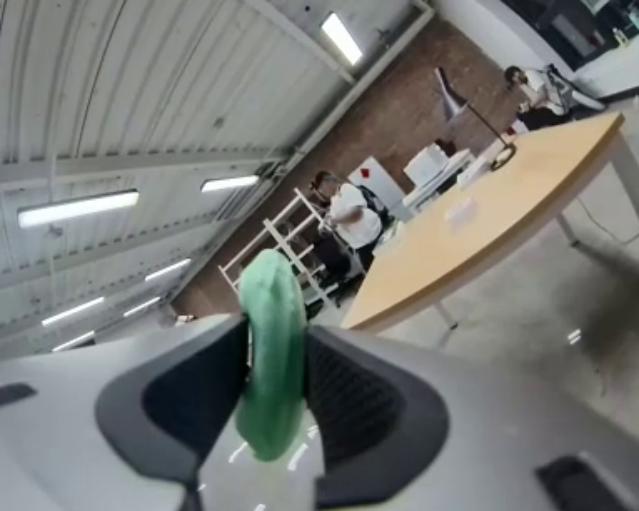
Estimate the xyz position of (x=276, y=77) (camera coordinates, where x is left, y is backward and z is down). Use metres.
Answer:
(0.490, -2.581, -2.186)

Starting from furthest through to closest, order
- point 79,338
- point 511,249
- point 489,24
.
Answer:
point 79,338 → point 489,24 → point 511,249

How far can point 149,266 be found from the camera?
513.4cm

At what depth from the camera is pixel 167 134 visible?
2197mm

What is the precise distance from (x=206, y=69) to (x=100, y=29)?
1068mm

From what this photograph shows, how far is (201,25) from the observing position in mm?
1319

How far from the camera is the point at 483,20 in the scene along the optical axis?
2.24m

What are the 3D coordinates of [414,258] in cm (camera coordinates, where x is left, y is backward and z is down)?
(-36.0, -96.2, 1.7)

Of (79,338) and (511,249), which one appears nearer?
(511,249)

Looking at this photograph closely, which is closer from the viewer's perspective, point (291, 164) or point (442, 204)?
point (442, 204)

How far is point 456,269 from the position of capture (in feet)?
2.13

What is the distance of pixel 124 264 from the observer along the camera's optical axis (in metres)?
4.21

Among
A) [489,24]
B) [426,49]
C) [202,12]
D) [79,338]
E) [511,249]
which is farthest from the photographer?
[79,338]

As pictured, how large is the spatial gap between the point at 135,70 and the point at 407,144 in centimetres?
411.2

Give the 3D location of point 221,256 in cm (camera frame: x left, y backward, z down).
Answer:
(238.5, -592.3, 8.3)

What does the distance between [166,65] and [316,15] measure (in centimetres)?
178.7

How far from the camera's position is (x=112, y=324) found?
5202 millimetres

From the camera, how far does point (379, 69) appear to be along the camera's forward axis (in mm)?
3463

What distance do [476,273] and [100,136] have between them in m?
2.75

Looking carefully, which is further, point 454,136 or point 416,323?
point 454,136

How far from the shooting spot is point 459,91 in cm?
339.0

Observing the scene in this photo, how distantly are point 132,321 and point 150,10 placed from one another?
22.185 feet

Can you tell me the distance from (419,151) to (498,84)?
1750 millimetres
